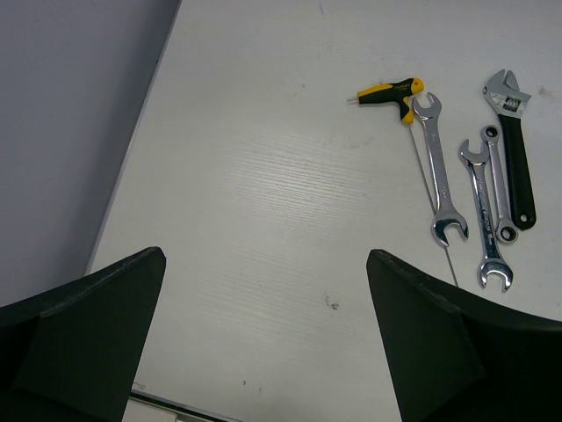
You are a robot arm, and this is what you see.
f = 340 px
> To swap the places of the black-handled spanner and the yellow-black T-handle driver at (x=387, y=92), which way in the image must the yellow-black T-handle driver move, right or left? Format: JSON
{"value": "right"}
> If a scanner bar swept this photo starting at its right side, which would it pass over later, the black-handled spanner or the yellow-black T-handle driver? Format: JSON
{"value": "the yellow-black T-handle driver"}
